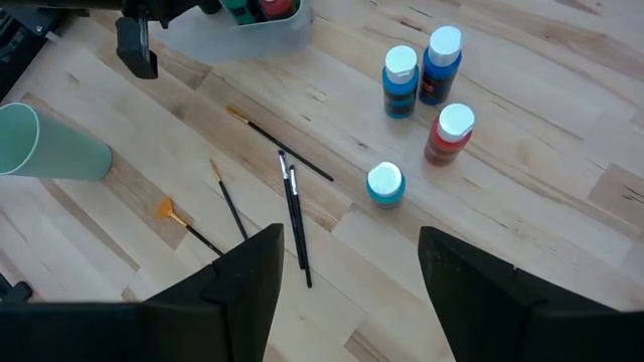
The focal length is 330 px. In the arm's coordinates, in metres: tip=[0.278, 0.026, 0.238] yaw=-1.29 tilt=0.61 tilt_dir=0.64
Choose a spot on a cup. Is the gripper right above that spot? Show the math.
Cup: pixel (47, 150)
Where the gripper would land: (389, 247)
Error right in the image ~ -0.362 m
Error up in the image ~ 0.103 m
Image right, in the arm's axes = (cos(yaw), sin(yaw)) = (cos(-1.29), sin(-1.29)) = (0.277, -0.961)
Image up, in the arm's axes = (-sin(yaw), cos(yaw)) = (0.961, 0.277)
Move = error right * image right + error up * image up = -0.362 * (0.277, -0.961) + 0.103 * (0.961, 0.277) = (-0.001, 0.376) m
New position = tip + move = (0.278, 0.026) + (-0.001, 0.376) = (0.277, 0.402) m
Distance to move = sqrt((-0.001)**2 + 0.376**2) = 0.376 m
Lined up (within 0.02 m)? 0.376 >= 0.02, so no
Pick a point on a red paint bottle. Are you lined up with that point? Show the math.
Red paint bottle: pixel (450, 134)
Where the gripper would land: (389, 247)
Error right in the image ~ 0.056 m
Error up in the image ~ 0.087 m
Image right, in the arm's axes = (cos(yaw), sin(yaw)) = (cos(-1.29), sin(-1.29)) = (0.277, -0.961)
Image up, in the arm's axes = (-sin(yaw), cos(yaw)) = (0.961, 0.277)
Move = error right * image right + error up * image up = 0.056 * (0.277, -0.961) + 0.087 * (0.961, 0.277) = (0.099, -0.030) m
New position = tip + move = (0.278, 0.026) + (0.099, -0.030) = (0.377, -0.004) m
Distance to move = sqrt(0.099**2 + (-0.030)**2) = 0.103 m
Lined up (within 0.02 m)? 0.103 >= 0.02, so no
